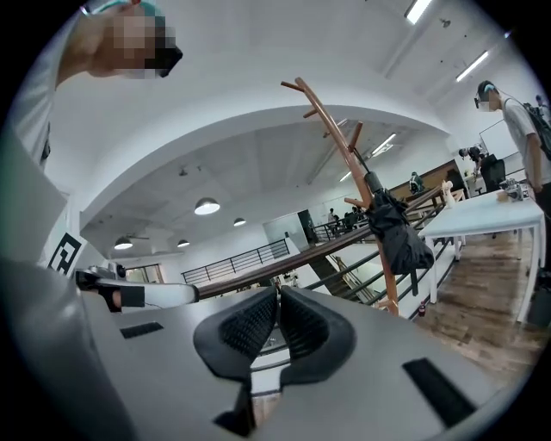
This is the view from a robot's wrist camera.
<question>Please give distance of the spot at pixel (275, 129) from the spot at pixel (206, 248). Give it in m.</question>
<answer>approx. 5.506 m</answer>
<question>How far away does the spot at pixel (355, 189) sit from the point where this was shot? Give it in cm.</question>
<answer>approx. 582.7 cm</answer>
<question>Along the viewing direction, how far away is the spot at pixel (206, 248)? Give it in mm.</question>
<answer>approx. 5500 mm</answer>
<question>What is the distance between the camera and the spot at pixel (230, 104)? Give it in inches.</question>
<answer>approx. 36.2 in</answer>
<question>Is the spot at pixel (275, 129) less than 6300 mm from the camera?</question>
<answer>yes</answer>
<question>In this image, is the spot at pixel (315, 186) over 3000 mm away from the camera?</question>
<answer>yes</answer>
